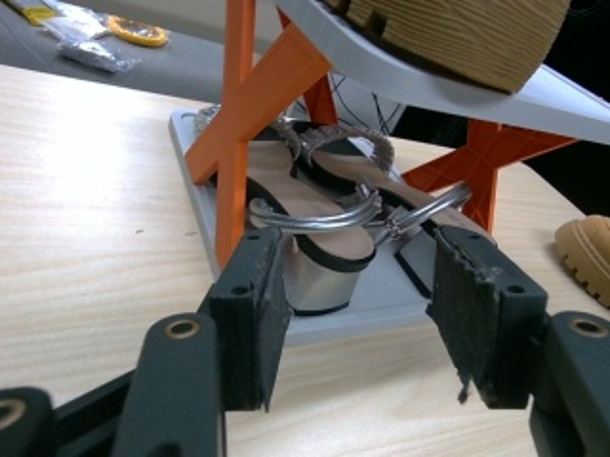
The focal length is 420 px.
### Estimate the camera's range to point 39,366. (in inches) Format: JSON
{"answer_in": 7.7}

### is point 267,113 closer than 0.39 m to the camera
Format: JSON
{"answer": true}

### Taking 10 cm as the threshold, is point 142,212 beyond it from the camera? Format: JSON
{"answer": true}

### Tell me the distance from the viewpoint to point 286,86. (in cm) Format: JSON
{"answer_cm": 19.4}

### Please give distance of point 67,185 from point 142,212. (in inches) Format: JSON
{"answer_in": 2.0}

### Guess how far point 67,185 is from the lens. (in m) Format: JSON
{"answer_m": 0.286}

